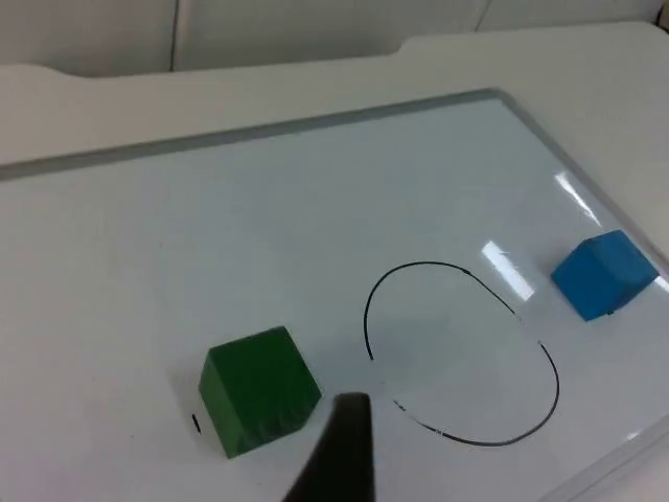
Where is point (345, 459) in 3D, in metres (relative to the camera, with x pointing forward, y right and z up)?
(0.092, 0.001, -0.028)

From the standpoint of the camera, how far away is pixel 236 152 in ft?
1.77

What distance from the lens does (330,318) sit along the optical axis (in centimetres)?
45.8

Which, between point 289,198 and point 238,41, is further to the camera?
point 238,41

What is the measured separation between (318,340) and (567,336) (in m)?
0.21

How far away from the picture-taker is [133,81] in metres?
0.57

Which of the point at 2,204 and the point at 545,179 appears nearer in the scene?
the point at 2,204

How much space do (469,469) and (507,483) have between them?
0.086 ft

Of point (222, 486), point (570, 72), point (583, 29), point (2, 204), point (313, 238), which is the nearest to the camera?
point (222, 486)

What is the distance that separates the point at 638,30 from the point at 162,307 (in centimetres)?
85.9

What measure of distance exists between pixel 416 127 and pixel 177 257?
0.963 feet

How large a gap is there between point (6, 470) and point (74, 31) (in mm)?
379

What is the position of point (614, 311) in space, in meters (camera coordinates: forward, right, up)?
(0.537, 0.229, -0.040)

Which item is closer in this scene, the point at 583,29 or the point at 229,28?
the point at 229,28

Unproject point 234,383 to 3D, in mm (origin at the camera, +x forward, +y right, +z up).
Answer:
(350, -57, -66)

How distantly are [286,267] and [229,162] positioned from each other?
11.3 cm

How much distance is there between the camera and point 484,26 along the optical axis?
831 millimetres

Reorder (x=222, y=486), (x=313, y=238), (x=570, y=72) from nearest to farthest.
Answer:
(x=222, y=486)
(x=313, y=238)
(x=570, y=72)

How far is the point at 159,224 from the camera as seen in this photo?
0.47 meters

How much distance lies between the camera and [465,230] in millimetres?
557

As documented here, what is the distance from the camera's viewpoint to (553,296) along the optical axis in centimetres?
53.5

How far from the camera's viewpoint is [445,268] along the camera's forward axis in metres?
0.52

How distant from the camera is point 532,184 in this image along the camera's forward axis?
627 millimetres
